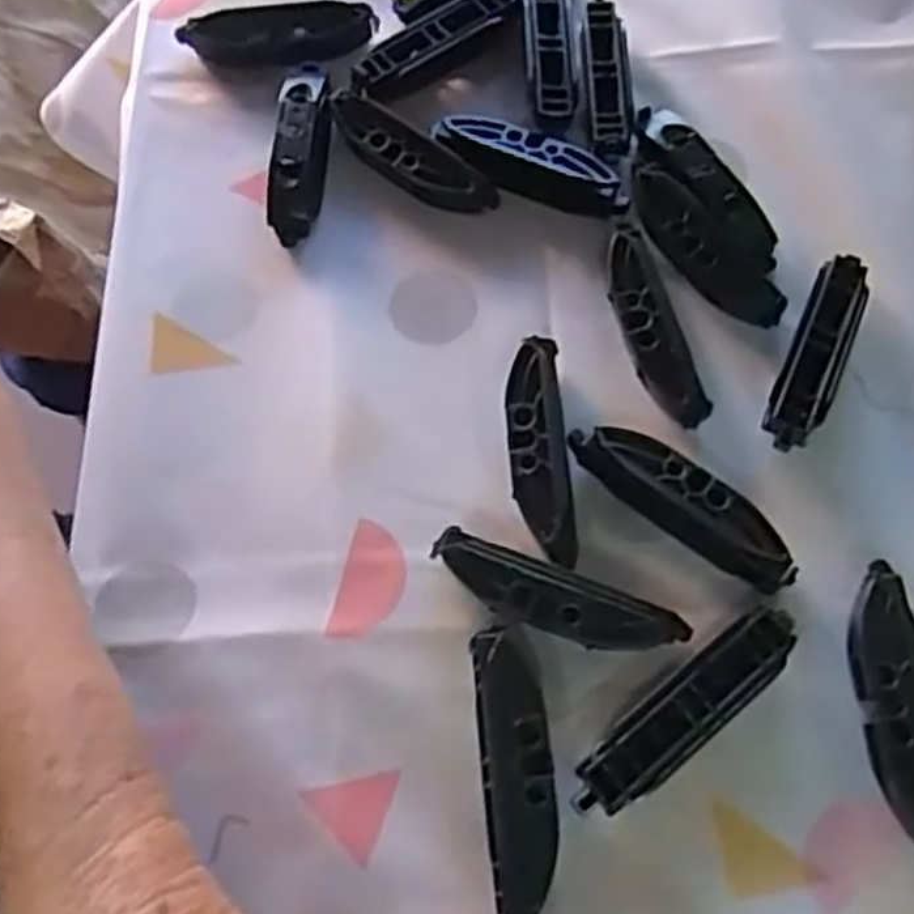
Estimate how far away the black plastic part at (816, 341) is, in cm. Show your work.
Edges: (857, 257), (781, 450)
Actual size ≈ 7.2 cm
Size in pixels = √((857 − 781)² + (450 − 257)²) = 207 px
Focal length ≈ 1020 px
Distance from the camera = focal length × actual size / size in pixels = 1020 × 7.2 / 207 = 35.5 cm
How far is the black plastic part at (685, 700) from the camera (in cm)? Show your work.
Edges: (576, 808), (789, 617)
Actual size ≈ 8.4 cm
Size in pixels = √((789 − 576)² + (808 − 617)²) = 286 px
Distance from the camera = focal length × actual size / size in pixels = 1020 × 8.4 / 286 = 30.0 cm
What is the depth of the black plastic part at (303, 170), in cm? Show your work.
Edges: (309, 68), (287, 248)
Actual size ≈ 7.2 cm
Size in pixels = √((309 − 287)² + (248 − 68)²) = 181 px
Distance from the camera = focal length × actual size / size in pixels = 1020 × 7.2 / 181 = 40.6 cm
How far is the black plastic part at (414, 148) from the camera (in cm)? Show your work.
Edges: (333, 98), (495, 207)
Actual size ≈ 7.8 cm
Size in pixels = √((495 − 333)² + (207 − 98)²) = 195 px
Distance from the camera = focal length × actual size / size in pixels = 1020 × 7.8 / 195 = 40.8 cm
